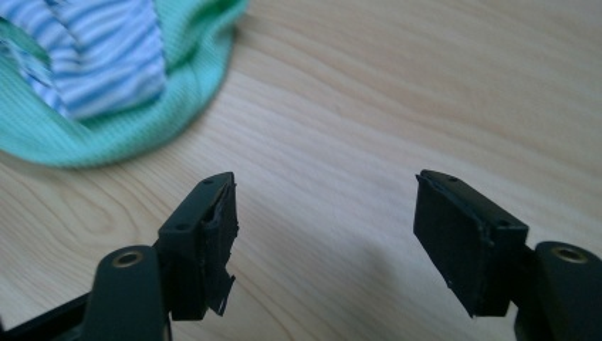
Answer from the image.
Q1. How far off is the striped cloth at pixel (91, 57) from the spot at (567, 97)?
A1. 9.7 inches

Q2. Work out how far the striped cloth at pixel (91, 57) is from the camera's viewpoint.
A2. 5.9 inches

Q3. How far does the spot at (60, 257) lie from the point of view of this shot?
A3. 4.9 inches

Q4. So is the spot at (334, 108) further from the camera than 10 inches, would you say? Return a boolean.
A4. false

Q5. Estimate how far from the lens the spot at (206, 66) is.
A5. 6.4 inches

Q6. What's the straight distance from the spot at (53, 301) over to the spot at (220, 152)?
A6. 3.4 inches

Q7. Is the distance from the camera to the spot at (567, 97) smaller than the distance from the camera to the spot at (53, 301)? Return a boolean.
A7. false

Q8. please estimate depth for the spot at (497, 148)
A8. 5.8 inches

